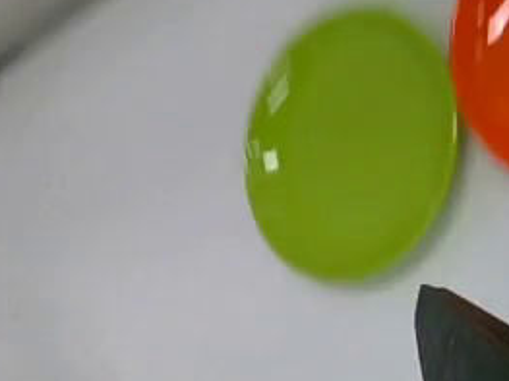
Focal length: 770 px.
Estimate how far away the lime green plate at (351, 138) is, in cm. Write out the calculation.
Physical size: about 14.9 cm
Opposite edges: (352, 10), (352, 279)
Apparent size = 279 - 10 = 269 px
Distance = focal length * physical size / apparent size = 770 * 14.9 / 269 = 42.7 cm
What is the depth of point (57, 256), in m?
0.69
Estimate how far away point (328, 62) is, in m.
0.44
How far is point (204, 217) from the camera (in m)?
0.53
